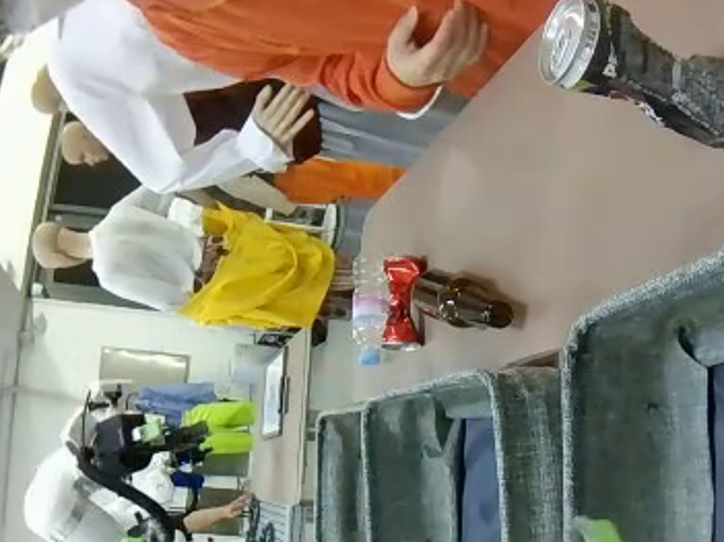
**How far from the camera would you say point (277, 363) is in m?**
Around 2.93m.

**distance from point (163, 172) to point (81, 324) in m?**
Around 4.43m.

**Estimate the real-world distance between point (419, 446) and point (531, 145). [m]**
Around 0.33m.

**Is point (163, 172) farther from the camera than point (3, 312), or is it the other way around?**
Point (3, 312).

